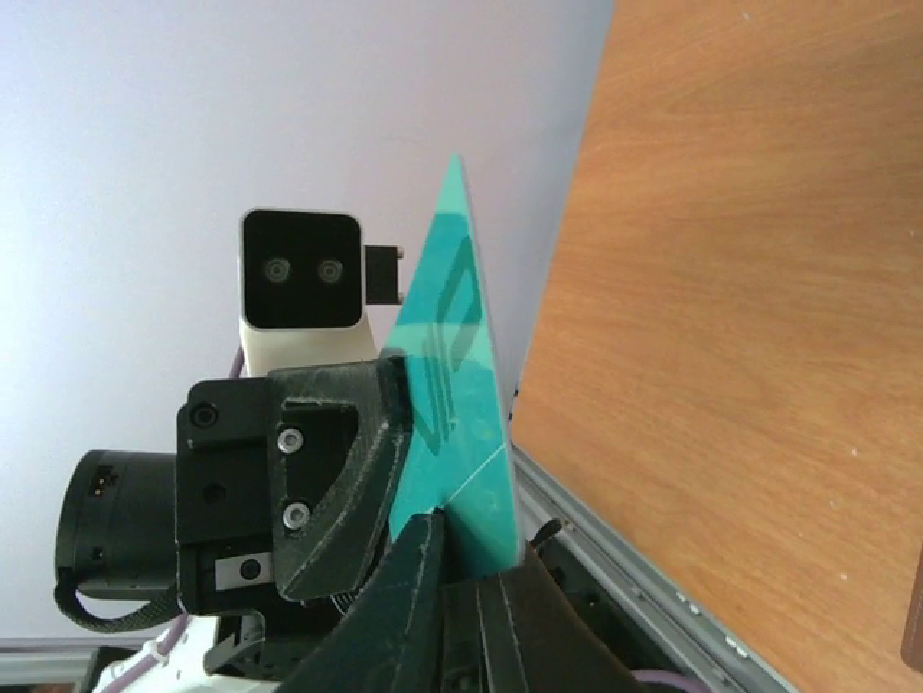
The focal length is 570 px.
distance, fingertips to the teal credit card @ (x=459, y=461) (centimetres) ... 1.6
